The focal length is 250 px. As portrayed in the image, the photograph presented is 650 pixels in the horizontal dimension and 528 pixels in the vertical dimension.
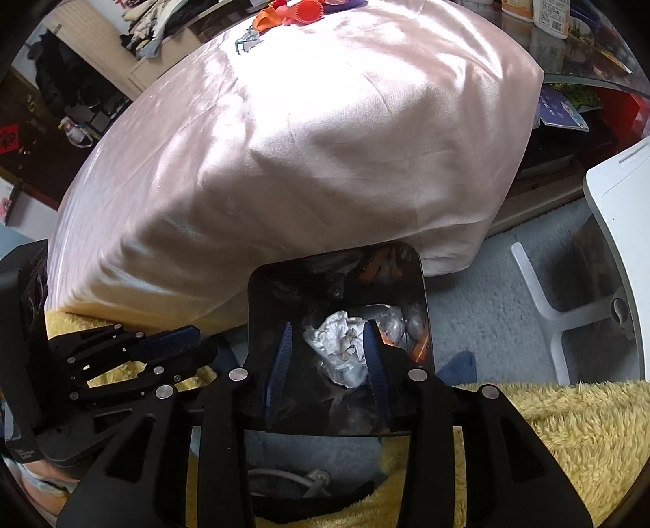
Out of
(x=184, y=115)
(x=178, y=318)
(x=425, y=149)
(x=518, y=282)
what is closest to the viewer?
(x=425, y=149)

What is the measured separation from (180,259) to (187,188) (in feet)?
0.260

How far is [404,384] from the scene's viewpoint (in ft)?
0.245

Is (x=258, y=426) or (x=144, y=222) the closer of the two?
(x=258, y=426)

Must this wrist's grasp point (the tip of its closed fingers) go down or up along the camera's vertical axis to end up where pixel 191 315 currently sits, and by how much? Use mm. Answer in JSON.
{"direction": "down", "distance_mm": 30}

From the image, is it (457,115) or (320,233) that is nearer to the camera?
(457,115)

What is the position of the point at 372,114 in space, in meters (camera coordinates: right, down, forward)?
(0.026, -0.085, 0.118)

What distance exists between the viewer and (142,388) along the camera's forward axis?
0.095m

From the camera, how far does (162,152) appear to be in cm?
17.2

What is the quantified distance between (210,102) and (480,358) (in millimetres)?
541

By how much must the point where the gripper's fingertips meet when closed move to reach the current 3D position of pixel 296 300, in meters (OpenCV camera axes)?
(-0.045, 0.016, 0.260)

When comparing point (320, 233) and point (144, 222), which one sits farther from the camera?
point (320, 233)

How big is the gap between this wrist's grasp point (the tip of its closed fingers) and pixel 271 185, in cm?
9.6

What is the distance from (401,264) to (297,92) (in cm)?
18.2

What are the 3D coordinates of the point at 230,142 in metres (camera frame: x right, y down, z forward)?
(-0.059, -0.078, 0.135)

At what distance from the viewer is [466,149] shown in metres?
0.137

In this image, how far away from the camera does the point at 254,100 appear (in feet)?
0.478

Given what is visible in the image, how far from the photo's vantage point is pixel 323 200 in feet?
0.564

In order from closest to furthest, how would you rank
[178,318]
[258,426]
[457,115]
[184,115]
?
[258,426] < [457,115] < [184,115] < [178,318]

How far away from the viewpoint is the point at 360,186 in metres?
0.164

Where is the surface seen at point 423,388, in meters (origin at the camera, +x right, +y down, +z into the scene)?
(0.032, 0.039, 0.069)

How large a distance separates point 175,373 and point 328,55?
0.248 m

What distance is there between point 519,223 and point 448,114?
1.431 ft

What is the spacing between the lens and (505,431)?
0.049 meters

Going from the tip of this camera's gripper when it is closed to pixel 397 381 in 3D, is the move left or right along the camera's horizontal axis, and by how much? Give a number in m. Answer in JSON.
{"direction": "right", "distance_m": 0.024}

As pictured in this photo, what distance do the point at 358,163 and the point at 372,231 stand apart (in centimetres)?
8.5

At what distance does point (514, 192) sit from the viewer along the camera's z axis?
14.74 inches
